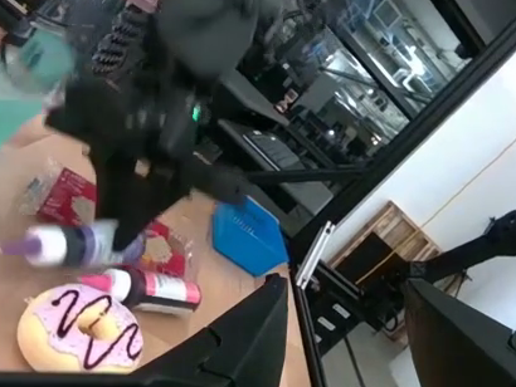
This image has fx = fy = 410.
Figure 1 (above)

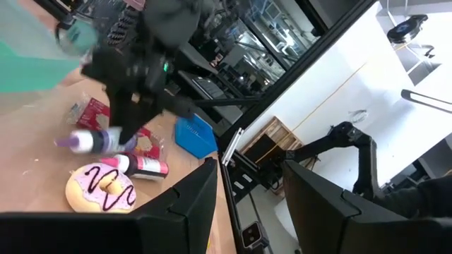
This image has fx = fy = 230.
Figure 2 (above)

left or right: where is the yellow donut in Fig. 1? left
